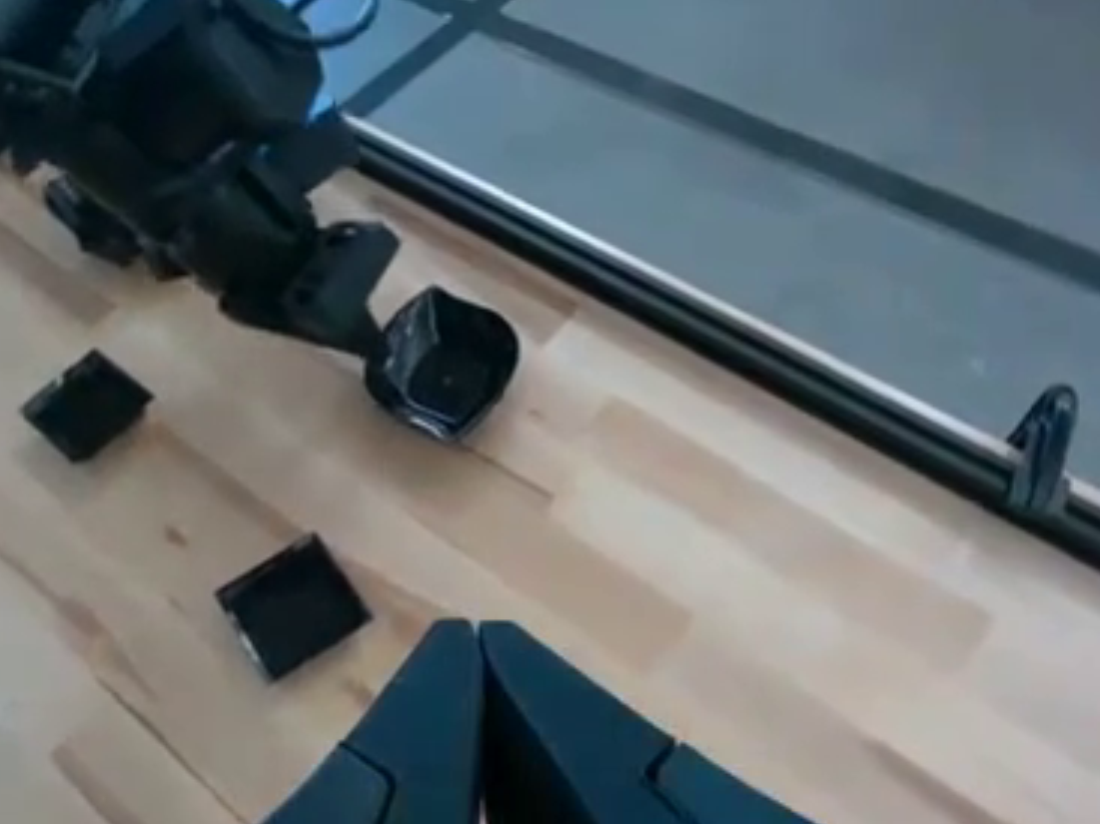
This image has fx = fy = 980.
### need width of the square black plate at (298, 612)
I need it in mm.
approx. 60 mm

### How far from the camera would you say the square black plate at (298, 612) is, in mm?
approx. 510 mm

